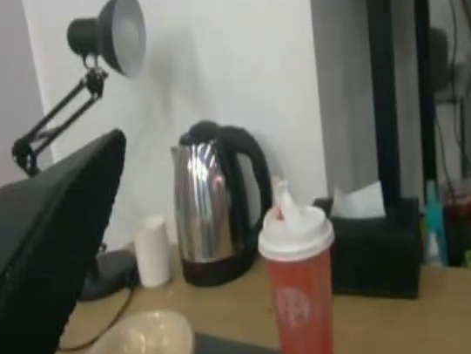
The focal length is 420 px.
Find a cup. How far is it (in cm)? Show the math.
Pixel: (150, 240)
Opposite edges: (135, 253), (169, 249)
Size in the image = sqrt((169 - 135)^2 + (253 - 249)^2) = 34 px
Actual size: about 6.7 cm
Distance from the camera = focal length * actual size / size in the image = 420 * 6.7 / 34 = 82.8 cm
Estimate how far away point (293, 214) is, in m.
0.496
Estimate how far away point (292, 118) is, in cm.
85.2
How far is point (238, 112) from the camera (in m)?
0.912
